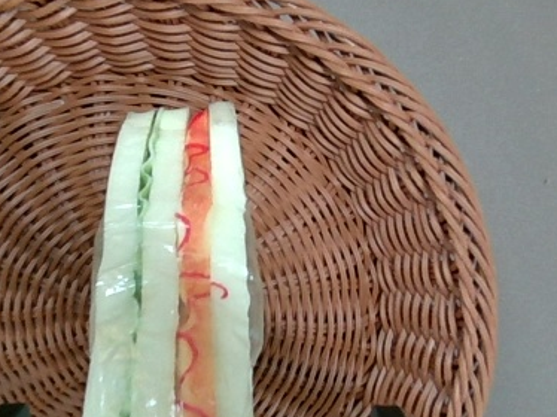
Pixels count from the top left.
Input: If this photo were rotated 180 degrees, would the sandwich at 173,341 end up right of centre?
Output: yes
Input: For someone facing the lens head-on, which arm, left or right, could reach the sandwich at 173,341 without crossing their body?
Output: right
